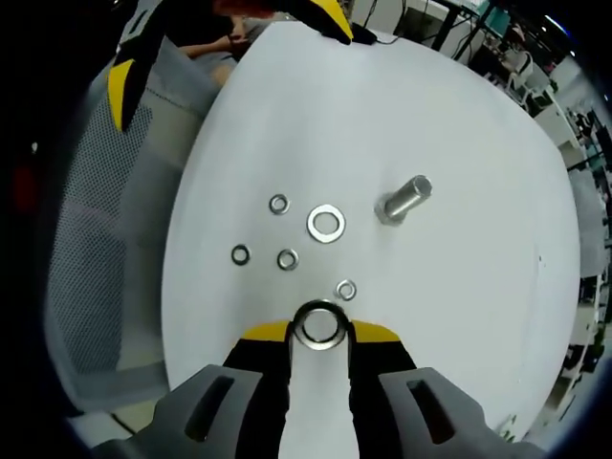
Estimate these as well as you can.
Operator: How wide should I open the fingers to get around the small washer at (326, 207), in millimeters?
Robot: 35mm
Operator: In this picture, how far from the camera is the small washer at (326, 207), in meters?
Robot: 0.190m
